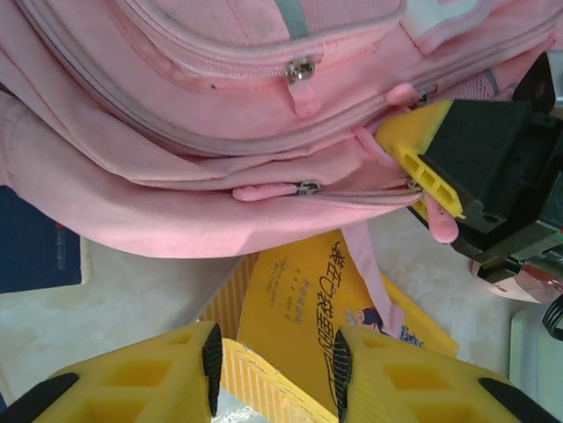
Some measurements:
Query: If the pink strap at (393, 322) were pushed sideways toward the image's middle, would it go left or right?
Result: left
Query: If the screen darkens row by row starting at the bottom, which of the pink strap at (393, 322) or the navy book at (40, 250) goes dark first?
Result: the pink strap
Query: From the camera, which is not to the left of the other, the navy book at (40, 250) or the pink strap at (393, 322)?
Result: the pink strap
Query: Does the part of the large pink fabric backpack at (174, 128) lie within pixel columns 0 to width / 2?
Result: yes
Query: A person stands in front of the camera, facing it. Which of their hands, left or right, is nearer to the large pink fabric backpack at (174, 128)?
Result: right
